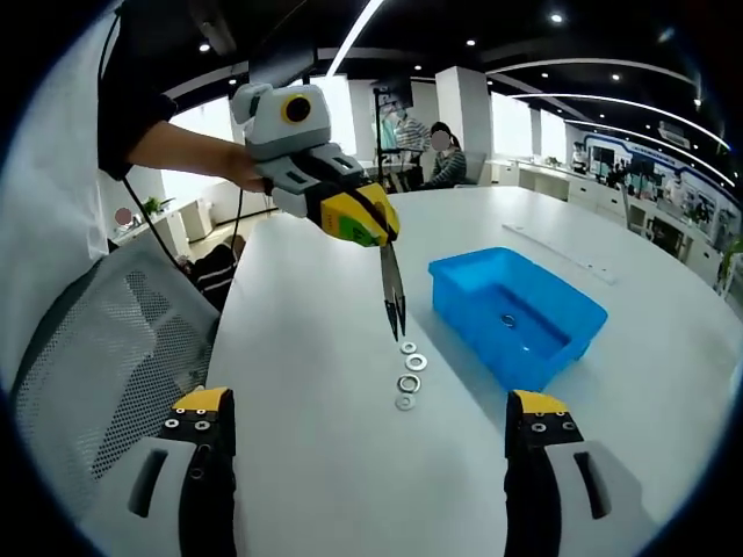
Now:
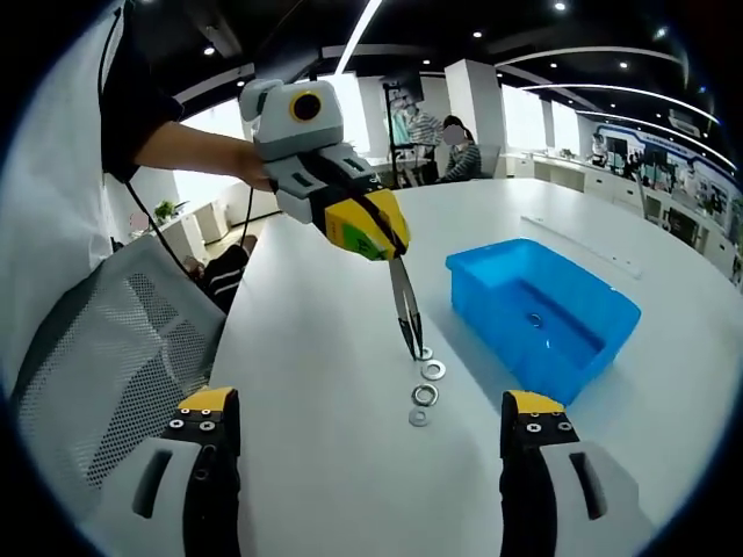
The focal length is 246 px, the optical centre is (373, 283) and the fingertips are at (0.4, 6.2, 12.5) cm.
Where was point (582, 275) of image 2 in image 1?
[553, 281]
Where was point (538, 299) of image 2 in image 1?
[512, 302]
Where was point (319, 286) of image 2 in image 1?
[307, 286]
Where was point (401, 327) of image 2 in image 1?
[387, 309]
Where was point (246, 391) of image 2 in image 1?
[241, 389]
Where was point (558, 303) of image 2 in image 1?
[532, 306]
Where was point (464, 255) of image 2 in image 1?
[446, 262]
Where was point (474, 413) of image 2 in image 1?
[454, 401]
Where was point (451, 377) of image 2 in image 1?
[432, 369]
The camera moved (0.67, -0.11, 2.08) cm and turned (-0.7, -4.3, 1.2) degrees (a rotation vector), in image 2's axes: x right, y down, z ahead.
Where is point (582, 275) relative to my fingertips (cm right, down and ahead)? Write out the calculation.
Match in image 1: (553, 281)
Lens distortion: too large to triangulate
Depth by eye ≈ 17.3 cm
Right of the camera ≈ 20.2 cm
Down from the camera ≈ -0.8 cm
From the fingertips = (right, down, depth) − fingertips = (20.2, -0.8, 17.3) − (0.4, 6.2, 12.5) = (19.8, -7.0, 4.8) cm
Between the fingers? no
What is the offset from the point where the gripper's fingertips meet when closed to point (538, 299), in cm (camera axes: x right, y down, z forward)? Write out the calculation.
Match in image 1: (512, 302)
Lens distortion: too large to triangulate
Depth by eye ≈ 22.3 cm
Right of the camera ≈ 17.9 cm
Down from the camera ≈ 1.8 cm
From the fingertips = (right, down, depth) − fingertips = (17.9, 1.8, 22.3) − (0.4, 6.2, 12.5) = (17.5, -4.4, 9.8) cm
Between the fingers? no
